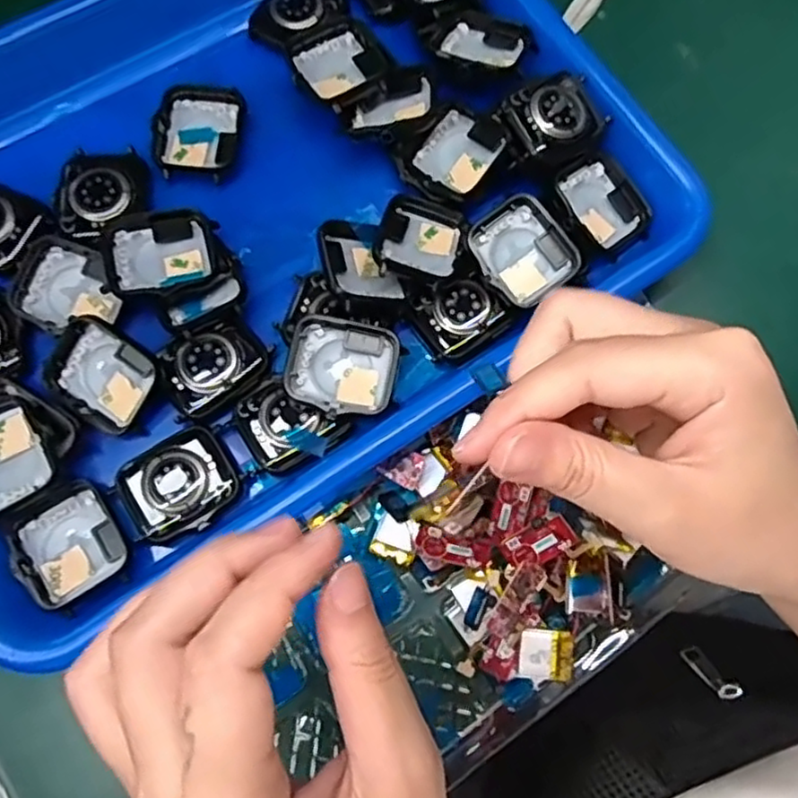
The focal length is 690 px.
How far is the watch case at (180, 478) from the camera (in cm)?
26.7
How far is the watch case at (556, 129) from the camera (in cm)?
30.1
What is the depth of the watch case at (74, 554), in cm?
26.1
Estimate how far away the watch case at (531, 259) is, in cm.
29.3
